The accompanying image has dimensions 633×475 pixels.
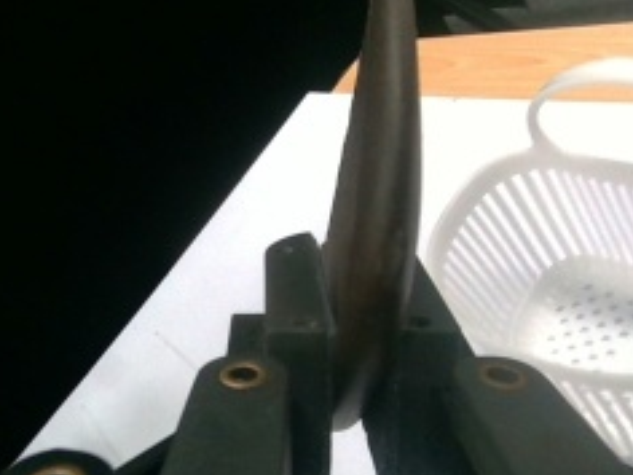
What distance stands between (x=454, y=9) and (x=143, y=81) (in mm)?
788

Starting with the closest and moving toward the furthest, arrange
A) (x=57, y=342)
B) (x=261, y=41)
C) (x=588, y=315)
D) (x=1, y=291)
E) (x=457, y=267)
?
(x=457, y=267) < (x=588, y=315) < (x=1, y=291) < (x=57, y=342) < (x=261, y=41)

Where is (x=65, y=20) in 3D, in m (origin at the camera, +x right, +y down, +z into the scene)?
(-0.463, -0.401, 1.054)

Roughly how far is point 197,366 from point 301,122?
28.1cm

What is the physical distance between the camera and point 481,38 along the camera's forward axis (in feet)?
1.822

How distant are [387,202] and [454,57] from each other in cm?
53.0

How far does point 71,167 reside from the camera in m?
1.104

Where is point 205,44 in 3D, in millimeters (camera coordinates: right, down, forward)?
(-236, -406, 1225)

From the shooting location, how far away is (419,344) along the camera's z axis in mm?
79

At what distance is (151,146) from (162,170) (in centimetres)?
5.5

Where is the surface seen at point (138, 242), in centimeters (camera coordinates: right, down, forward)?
(-37.9, 1.1, 121.3)

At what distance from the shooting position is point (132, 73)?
3.751ft

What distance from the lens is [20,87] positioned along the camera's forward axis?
1.025 metres

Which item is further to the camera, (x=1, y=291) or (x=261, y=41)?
(x=261, y=41)

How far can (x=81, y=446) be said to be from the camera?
1.613 ft

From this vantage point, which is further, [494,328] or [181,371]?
[181,371]

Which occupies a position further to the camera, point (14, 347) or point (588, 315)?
point (14, 347)

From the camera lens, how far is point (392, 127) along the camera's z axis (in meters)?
0.072

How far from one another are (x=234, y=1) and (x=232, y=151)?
0.318 metres

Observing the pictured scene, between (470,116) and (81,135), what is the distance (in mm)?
864

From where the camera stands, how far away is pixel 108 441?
0.477 metres

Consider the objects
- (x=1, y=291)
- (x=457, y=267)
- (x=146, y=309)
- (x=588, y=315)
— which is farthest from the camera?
(x=1, y=291)

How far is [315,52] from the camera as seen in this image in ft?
4.614
